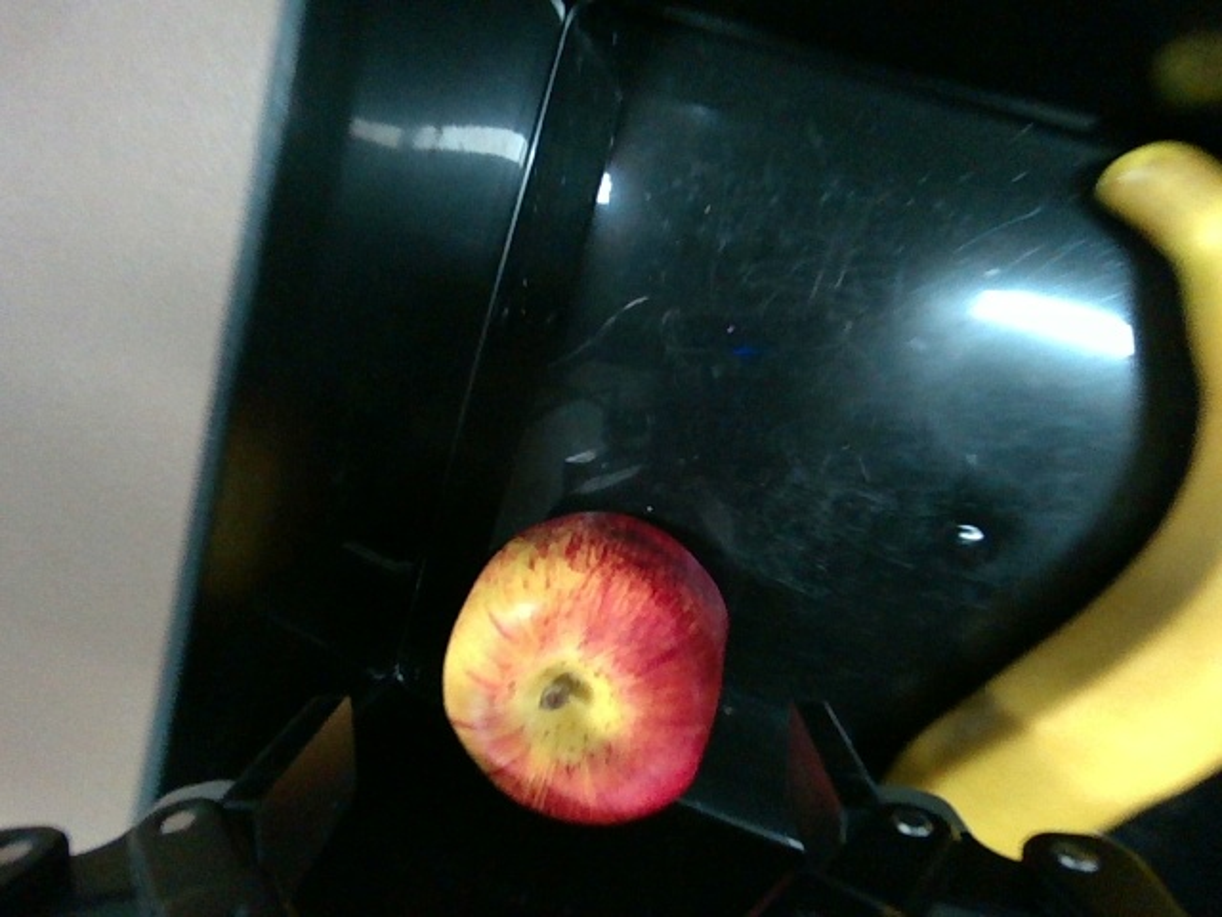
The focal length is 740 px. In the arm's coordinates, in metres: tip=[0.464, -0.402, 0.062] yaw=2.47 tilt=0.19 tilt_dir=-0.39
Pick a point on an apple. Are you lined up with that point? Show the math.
Apple: at (587, 640)
Spot straight below the gripper: (571, 743)
Offset right in the image ~ 0.004 m
Offset up in the image ~ 0.024 m
Image right, in the arm's axes = (cos(yaw), sin(yaw)) = (cos(2.47), sin(2.47)) = (-0.783, 0.622)
Image up, in the arm's axes = (-sin(yaw), cos(yaw)) = (-0.622, -0.783)
Move = offset right * image right + offset up * image up = 0.004 * (-0.783, 0.622) + 0.024 * (-0.622, -0.783) = (-0.018, -0.016) m
Target = tip + move = (0.464, -0.402) + (-0.018, -0.016) = (0.446, -0.418) m
Distance to move = sqrt((-0.018)**2 + (-0.016)**2) = 0.024 m
Lined up (within 0.02 m)? 0.024 >= 0.02, so no
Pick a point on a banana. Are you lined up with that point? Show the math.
Banana: at (1100, 725)
Spot straight below the gripper: (571, 743)
Offset right in the image ~ 0.118 m
Offset up in the image ~ 0.001 m
Image right, in the arm's axes = (cos(yaw), sin(yaw)) = (cos(2.47), sin(2.47)) = (-0.783, 0.622)
Image up, in the arm's axes = (-sin(yaw), cos(yaw)) = (-0.622, -0.783)
Move = offset right * image right + offset up * image up = 0.118 * (-0.783, 0.622) + 0.001 * (-0.622, -0.783) = (-0.093, 0.073) m
Target = tip + move = (0.464, -0.402) + (-0.093, 0.073) = (0.371, -0.329) m
Distance to move = sqrt((-0.093)**2 + 0.073**2) = 0.118 m
Lined up (within 0.02 m)? 0.118 >= 0.02, so no
